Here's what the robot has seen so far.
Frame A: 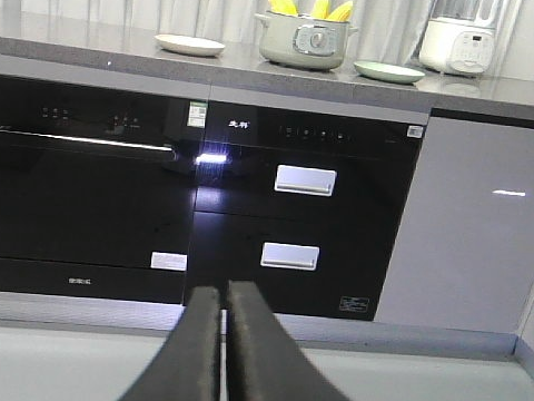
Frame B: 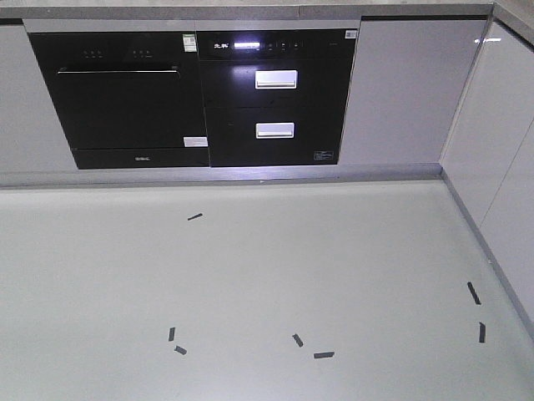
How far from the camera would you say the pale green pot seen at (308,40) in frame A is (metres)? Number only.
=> 1.58
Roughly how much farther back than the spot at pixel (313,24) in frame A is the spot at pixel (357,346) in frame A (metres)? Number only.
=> 0.27
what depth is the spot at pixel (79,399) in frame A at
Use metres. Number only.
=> 1.34
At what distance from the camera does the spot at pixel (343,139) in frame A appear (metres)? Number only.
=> 1.51
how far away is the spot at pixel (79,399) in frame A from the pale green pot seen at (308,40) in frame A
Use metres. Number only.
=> 1.13
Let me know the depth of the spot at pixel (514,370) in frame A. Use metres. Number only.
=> 1.91
